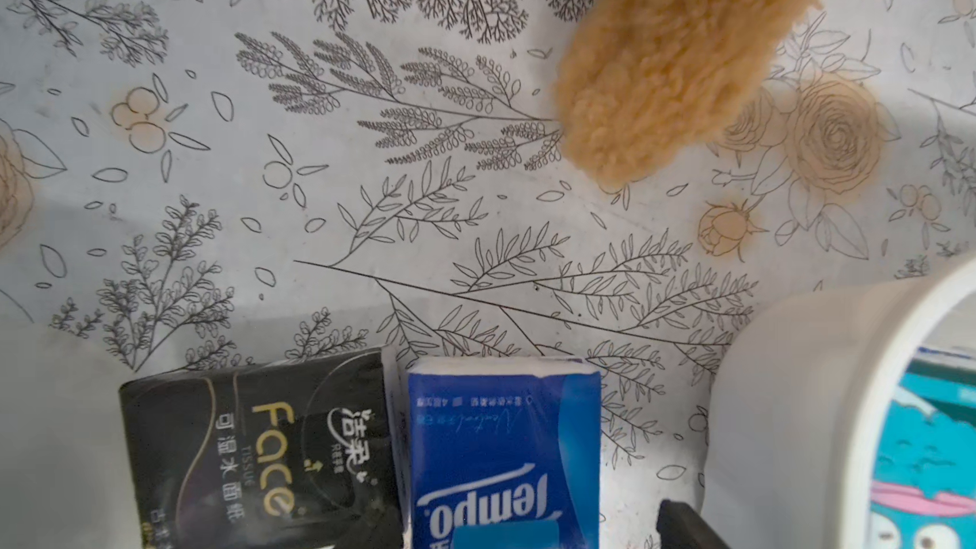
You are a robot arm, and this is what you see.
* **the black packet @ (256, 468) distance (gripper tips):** 7cm
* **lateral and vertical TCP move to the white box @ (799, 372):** right 6cm, up 3cm
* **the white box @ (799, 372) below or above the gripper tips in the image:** above
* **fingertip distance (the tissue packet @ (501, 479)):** 1cm
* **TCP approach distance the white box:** 1cm
